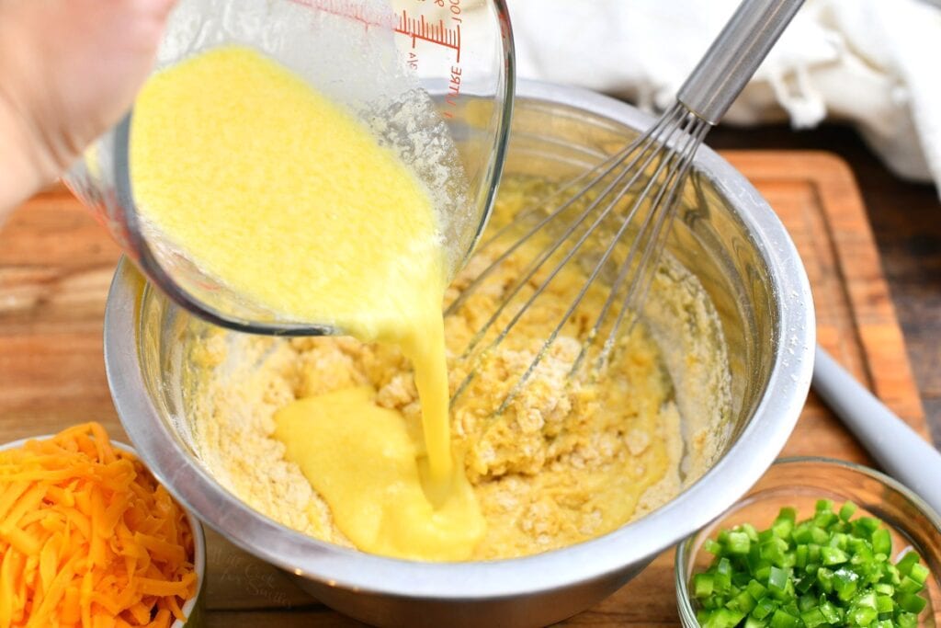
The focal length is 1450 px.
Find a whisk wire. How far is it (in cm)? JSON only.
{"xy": [606, 250], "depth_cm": 55.2}
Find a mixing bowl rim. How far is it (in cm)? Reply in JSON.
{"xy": [527, 566], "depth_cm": 42.9}
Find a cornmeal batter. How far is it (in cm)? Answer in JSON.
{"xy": [505, 453], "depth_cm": 52.2}
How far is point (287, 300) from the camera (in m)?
0.454
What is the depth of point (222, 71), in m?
0.469
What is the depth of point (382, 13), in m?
0.478
